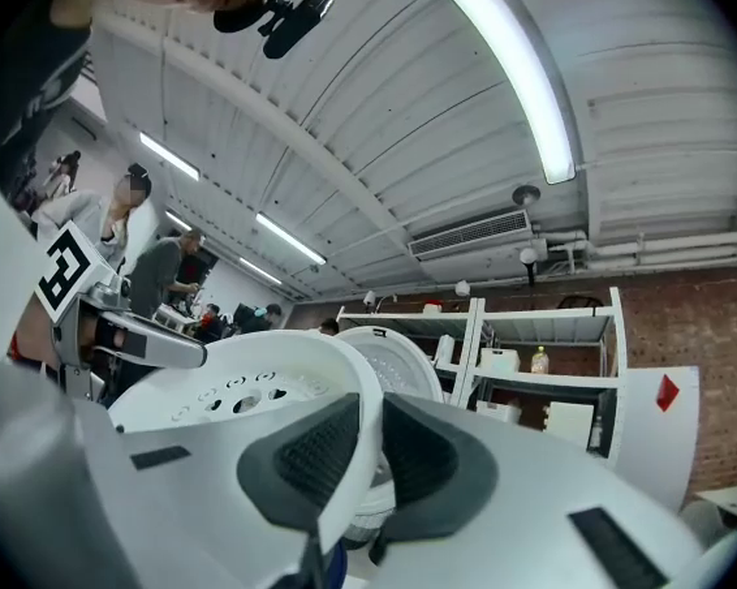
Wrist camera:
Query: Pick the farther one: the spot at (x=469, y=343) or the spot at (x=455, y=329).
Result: spot at (x=455, y=329)
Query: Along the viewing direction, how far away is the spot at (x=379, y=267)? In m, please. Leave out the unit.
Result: 3.30
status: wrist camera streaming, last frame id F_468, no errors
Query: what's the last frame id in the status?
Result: F_468
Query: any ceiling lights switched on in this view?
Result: Yes, several are on
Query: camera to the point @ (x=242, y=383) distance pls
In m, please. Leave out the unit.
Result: 0.16
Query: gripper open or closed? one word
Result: Closed
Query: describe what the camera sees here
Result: A gripper with dark ridged fingertips is at the rim of a white basket-like container with holes, in a room with people, white shelving, a brick wall and a white ceiling with strip lights.
